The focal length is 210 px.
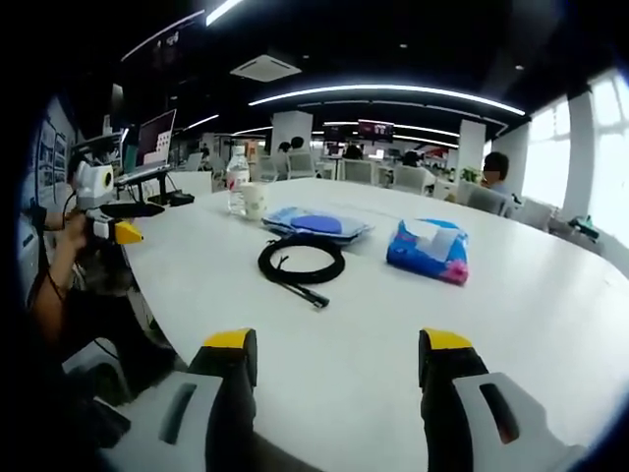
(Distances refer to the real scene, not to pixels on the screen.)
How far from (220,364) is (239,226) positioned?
414 millimetres

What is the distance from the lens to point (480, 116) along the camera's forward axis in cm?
337.6

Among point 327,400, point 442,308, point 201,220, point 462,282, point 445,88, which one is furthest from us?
point 445,88

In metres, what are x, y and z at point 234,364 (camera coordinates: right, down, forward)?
(-0.039, 0.052, 0.067)

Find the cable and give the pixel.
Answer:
(301, 260)

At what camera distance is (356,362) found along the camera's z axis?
6.09 inches

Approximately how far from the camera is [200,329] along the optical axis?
6.48 inches

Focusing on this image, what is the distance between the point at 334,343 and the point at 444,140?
5.833 metres

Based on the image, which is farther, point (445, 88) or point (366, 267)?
point (445, 88)

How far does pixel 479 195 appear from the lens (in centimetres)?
146.9

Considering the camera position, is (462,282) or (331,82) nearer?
(462,282)

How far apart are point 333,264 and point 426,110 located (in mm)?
5762

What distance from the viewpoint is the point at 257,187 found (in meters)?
0.442

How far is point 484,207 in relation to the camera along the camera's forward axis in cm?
147.7

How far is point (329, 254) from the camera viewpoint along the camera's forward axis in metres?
0.343

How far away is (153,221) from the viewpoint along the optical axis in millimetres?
443

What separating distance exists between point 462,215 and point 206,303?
0.884m

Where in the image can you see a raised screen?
(156, 138)

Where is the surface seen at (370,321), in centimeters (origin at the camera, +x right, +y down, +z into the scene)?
(4.4, 8.8, 20.5)
